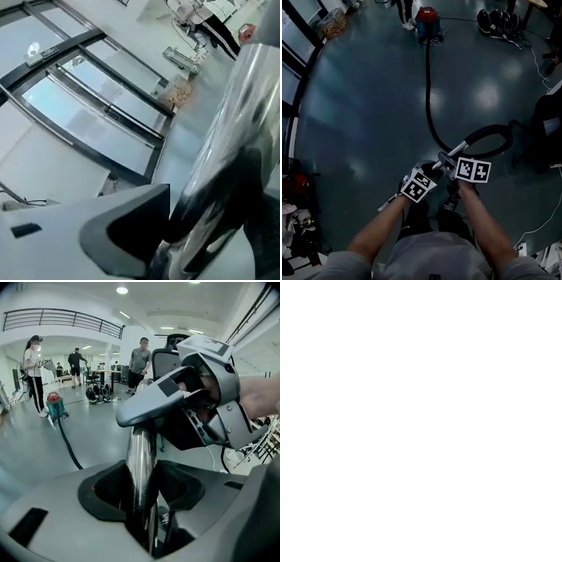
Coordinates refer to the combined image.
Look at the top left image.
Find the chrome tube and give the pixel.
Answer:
(253, 111)

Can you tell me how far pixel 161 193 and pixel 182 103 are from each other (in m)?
3.50

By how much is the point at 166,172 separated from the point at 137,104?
154.8 cm

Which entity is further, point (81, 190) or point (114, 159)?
point (114, 159)

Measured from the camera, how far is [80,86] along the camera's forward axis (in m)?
2.79

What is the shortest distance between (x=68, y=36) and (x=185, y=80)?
278.9 cm

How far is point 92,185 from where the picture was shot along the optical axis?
221.9cm

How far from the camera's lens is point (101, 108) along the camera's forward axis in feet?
9.17

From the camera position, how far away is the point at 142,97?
3.29 metres

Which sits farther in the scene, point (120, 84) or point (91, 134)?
point (120, 84)

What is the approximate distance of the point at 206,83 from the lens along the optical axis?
2.90 m

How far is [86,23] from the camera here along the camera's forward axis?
140.28 inches

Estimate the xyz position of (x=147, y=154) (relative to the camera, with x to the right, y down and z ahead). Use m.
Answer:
(0.128, 0.260, 2.825)

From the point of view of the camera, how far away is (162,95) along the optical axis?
3444 mm

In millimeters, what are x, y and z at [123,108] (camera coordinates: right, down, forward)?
(-327, -571, 3000)

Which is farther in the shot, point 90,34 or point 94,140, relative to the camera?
point 90,34

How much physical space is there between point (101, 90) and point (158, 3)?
3.61m

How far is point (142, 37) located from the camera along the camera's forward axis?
3.80 metres
